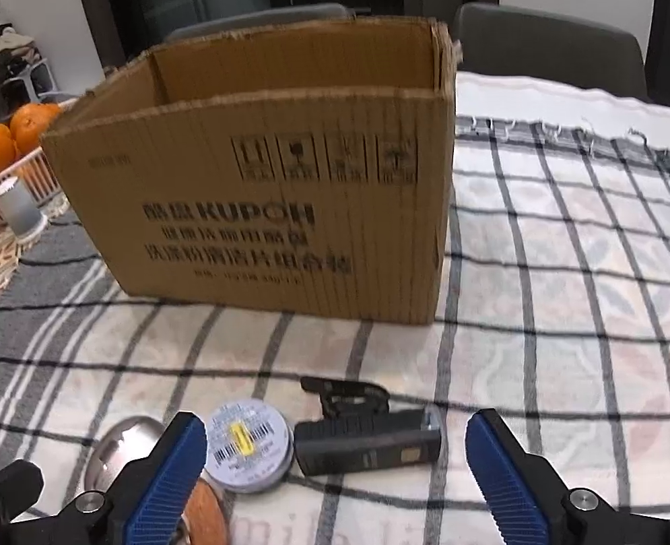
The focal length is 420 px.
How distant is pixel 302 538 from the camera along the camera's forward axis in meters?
0.169

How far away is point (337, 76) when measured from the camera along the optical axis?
284 millimetres

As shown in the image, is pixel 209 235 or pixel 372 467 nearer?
pixel 372 467

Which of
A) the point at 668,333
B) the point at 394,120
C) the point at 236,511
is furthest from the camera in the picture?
the point at 668,333

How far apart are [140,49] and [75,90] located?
1.206ft

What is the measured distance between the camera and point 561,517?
2.50 inches

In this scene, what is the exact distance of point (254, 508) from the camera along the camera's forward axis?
0.182 meters

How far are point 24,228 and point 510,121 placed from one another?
58.4 centimetres

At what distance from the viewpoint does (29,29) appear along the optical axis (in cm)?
126.9

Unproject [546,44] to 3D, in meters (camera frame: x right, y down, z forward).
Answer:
(0.356, -0.397, 0.564)

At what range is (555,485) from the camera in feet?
0.239

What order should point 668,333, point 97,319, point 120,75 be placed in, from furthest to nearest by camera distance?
point 97,319
point 120,75
point 668,333

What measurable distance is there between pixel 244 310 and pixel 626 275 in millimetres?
287

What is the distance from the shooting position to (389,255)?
8.24 inches

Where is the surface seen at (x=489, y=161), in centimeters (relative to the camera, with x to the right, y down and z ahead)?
(15.3, -11.2, 38.3)

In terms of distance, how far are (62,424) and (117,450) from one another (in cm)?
8.5

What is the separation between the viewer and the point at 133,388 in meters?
0.239

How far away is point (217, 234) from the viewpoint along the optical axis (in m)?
0.224

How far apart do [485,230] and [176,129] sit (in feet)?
0.770

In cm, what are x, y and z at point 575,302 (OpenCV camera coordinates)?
(16.5, 1.7, 25.1)

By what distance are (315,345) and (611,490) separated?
195mm

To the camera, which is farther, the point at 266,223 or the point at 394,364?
the point at 394,364

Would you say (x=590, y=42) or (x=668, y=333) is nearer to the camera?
(x=668, y=333)
